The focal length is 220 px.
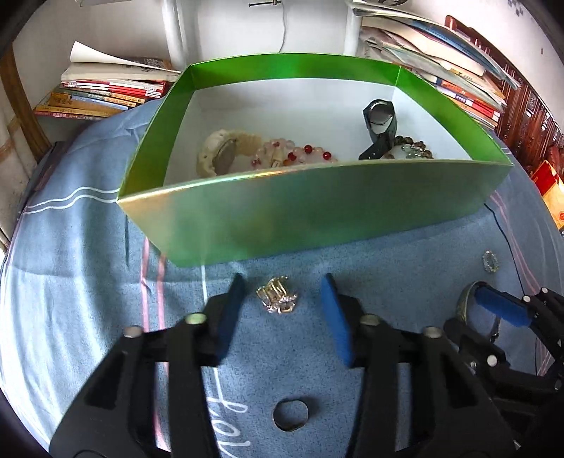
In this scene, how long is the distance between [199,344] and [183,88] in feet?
0.681

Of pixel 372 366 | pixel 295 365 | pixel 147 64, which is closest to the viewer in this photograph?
pixel 372 366

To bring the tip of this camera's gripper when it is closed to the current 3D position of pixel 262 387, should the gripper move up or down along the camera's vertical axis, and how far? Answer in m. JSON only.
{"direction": "down", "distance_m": 0.055}

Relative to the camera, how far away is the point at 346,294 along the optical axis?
0.407ft

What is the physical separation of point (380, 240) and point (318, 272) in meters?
0.052

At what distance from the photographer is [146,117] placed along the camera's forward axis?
0.245 metres

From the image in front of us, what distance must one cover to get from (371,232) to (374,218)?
2.0 cm

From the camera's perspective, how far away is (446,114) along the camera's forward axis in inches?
6.48

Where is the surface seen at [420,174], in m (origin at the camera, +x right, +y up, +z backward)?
(0.068, 0.024, -0.089)

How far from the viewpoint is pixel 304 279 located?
5.12 inches

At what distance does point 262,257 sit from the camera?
0.138m

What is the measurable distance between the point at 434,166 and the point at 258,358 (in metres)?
0.138

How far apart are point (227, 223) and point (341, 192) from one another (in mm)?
53

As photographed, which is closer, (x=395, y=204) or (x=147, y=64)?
(x=395, y=204)

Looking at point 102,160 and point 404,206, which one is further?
point 102,160

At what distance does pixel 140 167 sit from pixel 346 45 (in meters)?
0.454

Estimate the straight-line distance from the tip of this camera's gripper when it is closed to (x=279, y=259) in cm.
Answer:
1.4

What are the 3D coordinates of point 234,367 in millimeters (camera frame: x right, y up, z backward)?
(-26, -80, -100)

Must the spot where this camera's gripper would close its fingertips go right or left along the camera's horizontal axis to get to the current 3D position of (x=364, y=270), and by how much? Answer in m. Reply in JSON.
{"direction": "right", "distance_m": 0.055}

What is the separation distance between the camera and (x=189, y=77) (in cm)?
17.9

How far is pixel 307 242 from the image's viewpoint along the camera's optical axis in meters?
0.129

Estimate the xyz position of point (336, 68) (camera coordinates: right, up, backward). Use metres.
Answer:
(0.067, 0.189, -0.208)

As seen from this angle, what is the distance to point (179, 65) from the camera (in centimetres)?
29.6

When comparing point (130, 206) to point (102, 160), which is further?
point (102, 160)

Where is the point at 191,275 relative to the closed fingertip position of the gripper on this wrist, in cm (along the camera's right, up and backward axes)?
(-5.8, 0.1, 0.0)

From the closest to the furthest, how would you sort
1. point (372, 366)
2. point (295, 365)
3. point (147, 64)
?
point (372, 366)
point (295, 365)
point (147, 64)

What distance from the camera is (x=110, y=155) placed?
0.207 m
